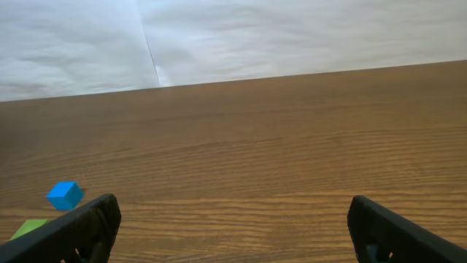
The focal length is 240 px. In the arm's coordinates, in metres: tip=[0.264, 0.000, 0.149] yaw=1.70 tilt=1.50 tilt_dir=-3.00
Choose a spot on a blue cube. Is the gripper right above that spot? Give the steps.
Blue cube: pixel (64, 195)
Where the gripper would land: below the image
Offset right in the image ≈ -0.240 m
Offset up in the image ≈ 0.147 m
Image right, in the arm's axes = (cos(yaw), sin(yaw)) = (cos(1.70), sin(1.70)) = (-0.129, 0.992)
Image up, in the arm's axes = (-sin(yaw), cos(yaw)) = (-0.992, -0.129)
Move = offset right × image right + offset up × image up = -0.240 × (-0.129, 0.992) + 0.147 × (-0.992, -0.129) = (-0.115, -0.257) m
Goal = tip + move = (0.264, 0.000) + (-0.115, -0.257) = (0.149, -0.257) m
Length of the move = √((-0.115)² + (-0.257)²) = 0.282 m
Lined up (within 0.02 m)? 0.282 ≥ 0.02, so no
